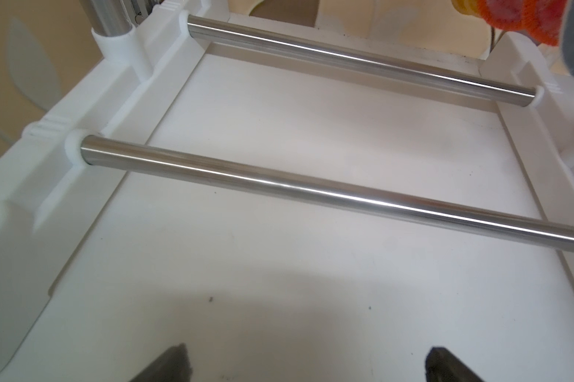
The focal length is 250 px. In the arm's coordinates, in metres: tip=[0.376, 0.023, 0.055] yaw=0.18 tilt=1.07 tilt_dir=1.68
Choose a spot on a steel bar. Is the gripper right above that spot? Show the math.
Steel bar: at (239, 35)
Where the gripper would land: (298, 371)
Offset right in the image ≈ -0.063 m
Offset up in the image ≈ 0.240 m
Image right, in the arm's axes = (cos(yaw), sin(yaw)) = (cos(0.18), sin(0.18)) = (0.984, 0.179)
Image up, in the arm's axes = (-sin(yaw), cos(yaw)) = (-0.179, 0.984)
Move = offset right * image right + offset up * image up = -0.063 * (0.984, 0.179) + 0.240 * (-0.179, 0.984) = (-0.105, 0.225) m
New position = tip + move = (0.376, 0.023) + (-0.105, 0.225) = (0.271, 0.248) m
Length of the move = sqrt((-0.105)^2 + 0.225^2) = 0.248 m
Lined up (within 0.02 m)? 0.248 >= 0.02, so no
